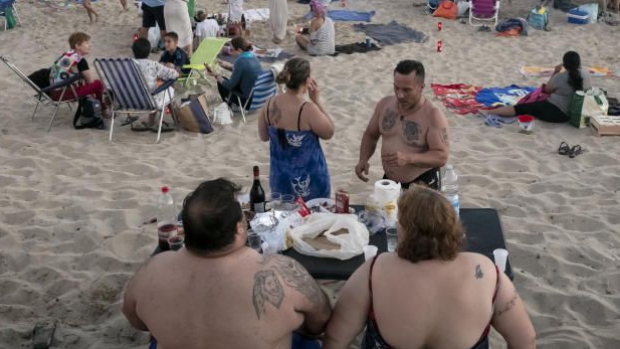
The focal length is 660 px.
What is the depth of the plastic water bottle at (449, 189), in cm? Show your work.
Edge pixels: (452, 166), (455, 211)
Real size ≈ 28.1 cm
Size in pixels = sqrt((455 - 452)^2 + (211 - 166)^2) = 45 px
Distance = focal length * real size / size in pixels = 660 * 28.1 / 45 = 412.1 cm
